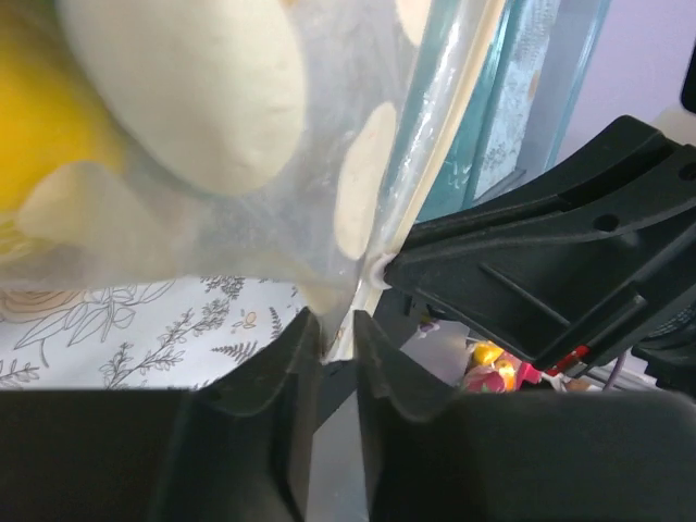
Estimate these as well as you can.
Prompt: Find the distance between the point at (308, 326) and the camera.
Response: 4.7 in

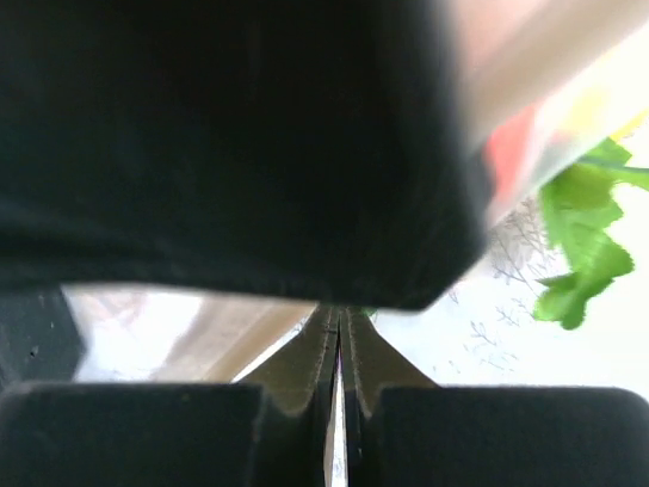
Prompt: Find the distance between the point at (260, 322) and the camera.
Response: 9.3 in

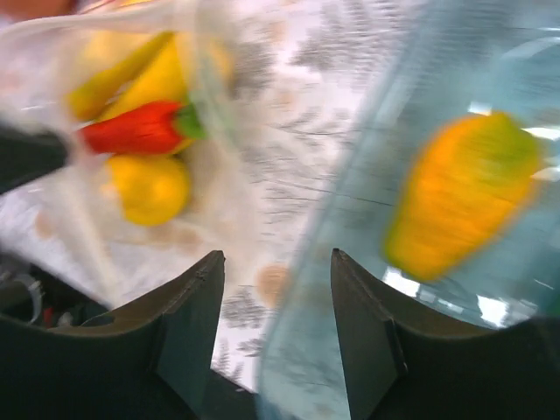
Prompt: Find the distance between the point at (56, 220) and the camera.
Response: 17.6 in

